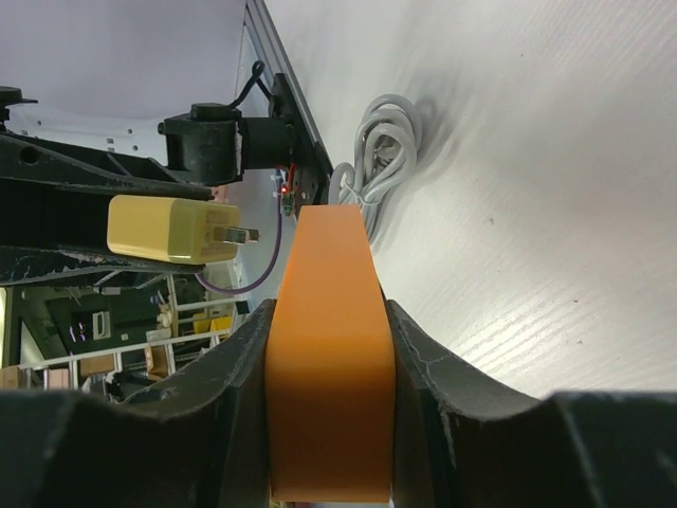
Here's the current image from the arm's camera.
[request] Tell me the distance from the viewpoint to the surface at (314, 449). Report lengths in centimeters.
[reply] 10.3
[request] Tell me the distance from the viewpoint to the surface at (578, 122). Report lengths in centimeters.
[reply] 21.4
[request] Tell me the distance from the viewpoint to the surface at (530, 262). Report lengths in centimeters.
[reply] 25.1
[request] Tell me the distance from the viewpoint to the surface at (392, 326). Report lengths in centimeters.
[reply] 11.5
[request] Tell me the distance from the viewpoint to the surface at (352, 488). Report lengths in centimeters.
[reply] 10.5
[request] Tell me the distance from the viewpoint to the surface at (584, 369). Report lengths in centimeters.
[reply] 22.6
